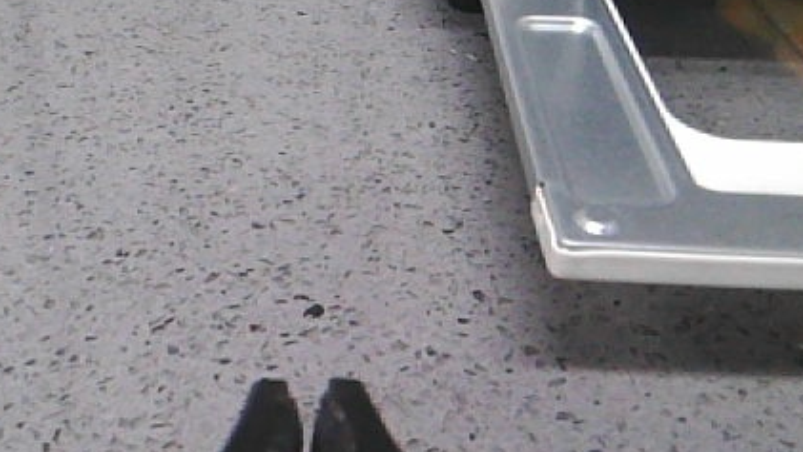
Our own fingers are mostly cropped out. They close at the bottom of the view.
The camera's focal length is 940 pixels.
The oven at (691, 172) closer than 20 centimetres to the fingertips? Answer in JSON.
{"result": true}
